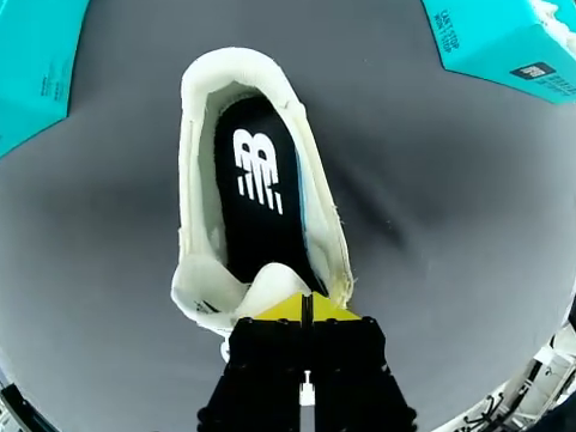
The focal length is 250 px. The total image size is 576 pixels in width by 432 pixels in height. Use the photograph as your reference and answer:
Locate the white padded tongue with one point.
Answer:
(268, 291)

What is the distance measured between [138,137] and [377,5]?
0.277 metres

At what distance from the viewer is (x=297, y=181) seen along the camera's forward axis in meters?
0.163

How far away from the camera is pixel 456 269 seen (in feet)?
0.806

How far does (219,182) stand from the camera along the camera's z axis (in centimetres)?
17.2

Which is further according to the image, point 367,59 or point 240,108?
point 367,59

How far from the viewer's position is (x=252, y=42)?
185mm

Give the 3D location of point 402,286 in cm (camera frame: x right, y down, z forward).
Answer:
(11.9, 7.6, 23.9)

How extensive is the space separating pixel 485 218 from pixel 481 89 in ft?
0.541

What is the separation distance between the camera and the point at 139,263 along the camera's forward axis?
206 millimetres

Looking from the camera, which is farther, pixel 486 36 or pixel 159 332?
pixel 159 332

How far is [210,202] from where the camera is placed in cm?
16.5

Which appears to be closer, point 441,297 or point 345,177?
point 345,177

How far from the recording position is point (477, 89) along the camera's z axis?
0.697 ft

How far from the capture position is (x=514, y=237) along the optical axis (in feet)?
0.834

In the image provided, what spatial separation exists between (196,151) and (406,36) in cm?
24.4

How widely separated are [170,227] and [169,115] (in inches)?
3.85

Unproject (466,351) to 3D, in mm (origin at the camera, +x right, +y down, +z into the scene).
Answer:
(270, 219, 277)
